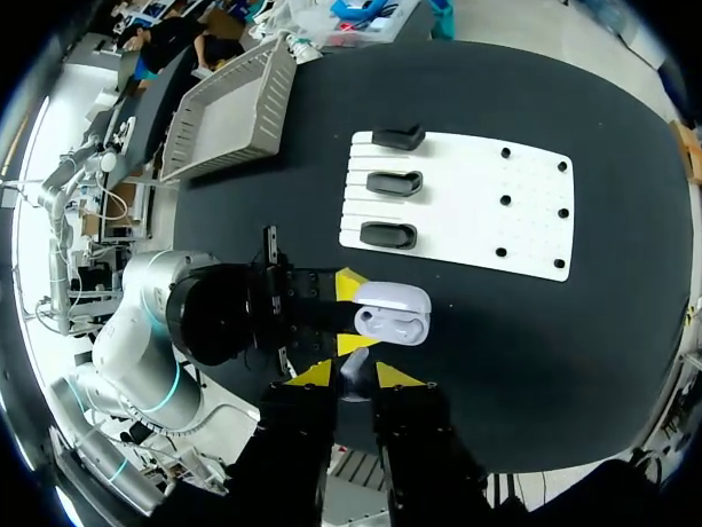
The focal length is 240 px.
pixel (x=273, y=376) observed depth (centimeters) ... 39.2
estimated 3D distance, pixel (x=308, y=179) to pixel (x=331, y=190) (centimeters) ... 4.5
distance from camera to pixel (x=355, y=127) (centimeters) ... 30.8
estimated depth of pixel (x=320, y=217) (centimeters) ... 33.5
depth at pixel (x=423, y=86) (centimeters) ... 26.5
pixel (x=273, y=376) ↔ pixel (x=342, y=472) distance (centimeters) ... 39.2
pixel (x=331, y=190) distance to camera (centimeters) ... 32.7
